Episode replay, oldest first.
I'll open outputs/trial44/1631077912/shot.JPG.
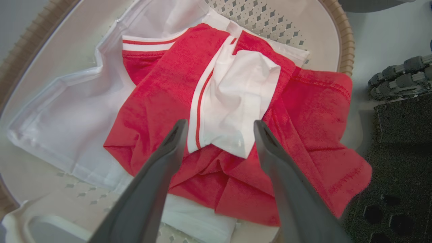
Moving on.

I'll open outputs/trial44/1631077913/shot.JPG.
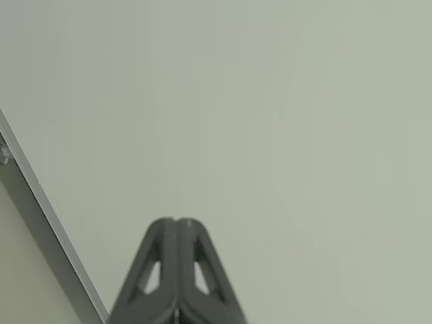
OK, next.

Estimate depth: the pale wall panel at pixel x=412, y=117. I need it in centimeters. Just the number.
60
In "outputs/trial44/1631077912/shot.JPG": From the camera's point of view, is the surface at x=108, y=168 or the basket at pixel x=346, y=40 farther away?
surface at x=108, y=168
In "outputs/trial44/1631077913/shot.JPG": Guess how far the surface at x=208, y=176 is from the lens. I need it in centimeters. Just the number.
66
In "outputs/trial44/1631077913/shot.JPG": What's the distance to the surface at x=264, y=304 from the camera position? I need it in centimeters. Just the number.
76
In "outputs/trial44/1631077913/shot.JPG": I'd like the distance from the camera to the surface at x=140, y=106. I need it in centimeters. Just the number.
62
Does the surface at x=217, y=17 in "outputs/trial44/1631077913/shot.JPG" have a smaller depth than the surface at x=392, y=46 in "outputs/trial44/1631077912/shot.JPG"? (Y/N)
N
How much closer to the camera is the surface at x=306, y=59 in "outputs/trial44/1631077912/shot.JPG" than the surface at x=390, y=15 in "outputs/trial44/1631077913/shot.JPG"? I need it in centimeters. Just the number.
37
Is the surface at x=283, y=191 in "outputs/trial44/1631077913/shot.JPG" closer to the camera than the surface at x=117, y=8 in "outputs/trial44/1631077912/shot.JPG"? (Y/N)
N
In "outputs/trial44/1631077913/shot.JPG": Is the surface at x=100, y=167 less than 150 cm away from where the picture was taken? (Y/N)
Y
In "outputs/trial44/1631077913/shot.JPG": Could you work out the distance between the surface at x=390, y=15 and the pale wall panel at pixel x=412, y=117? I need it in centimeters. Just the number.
13
